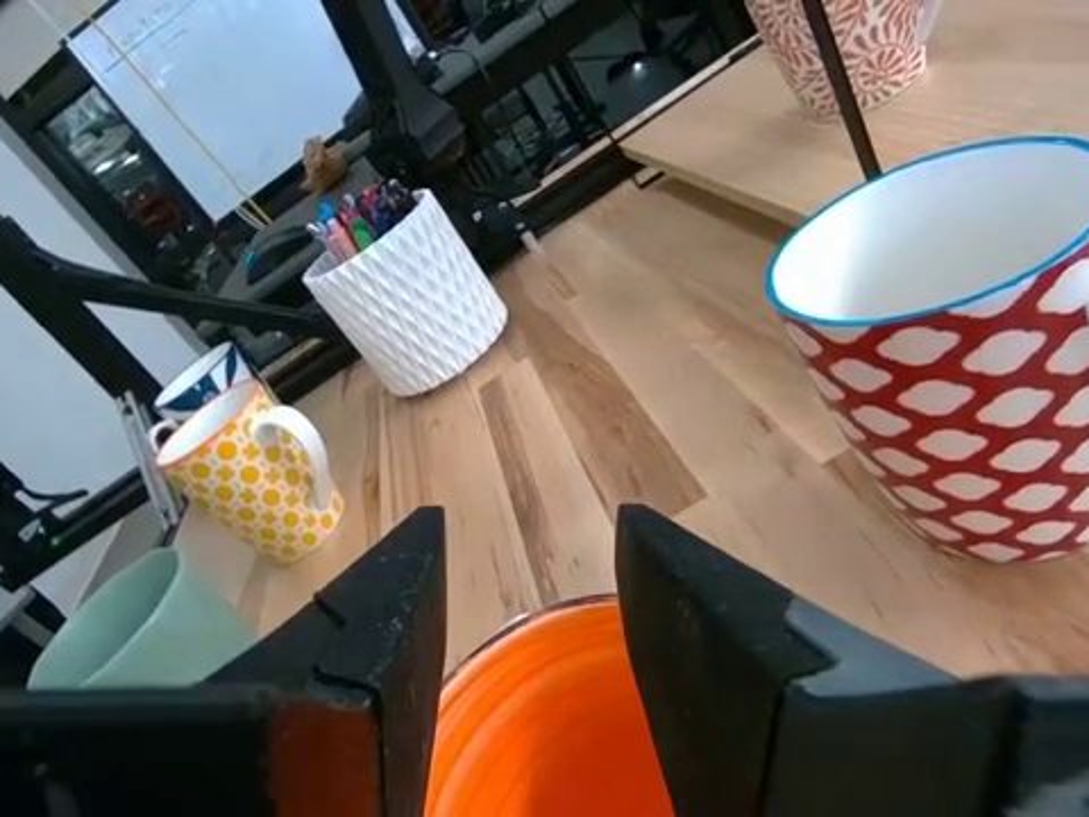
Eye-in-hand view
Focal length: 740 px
As seen in the frame, should the orange-patterned mug at 243,452 be carried up or down to reach the green mug at 159,632? down
If the robot picked up the white blue-rimmed mug at 1006,223, which horizontal direction would it need to carry it to reach the white handle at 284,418? left
Does the orange-patterned mug at 243,452 have a width larger than 21 centimeters? Reply YES or NO. NO
Which direction must the orange-patterned mug at 243,452 be moved, horizontally, to be centred in the photograph? right
To place the white blue-rimmed mug at 1006,223 at the orange round ceramic mug at 541,740, would a person move it down or up in the picture? down
Which is it in the photo: is the white handle to the left or to the right of the orange round ceramic mug at 541,740? left
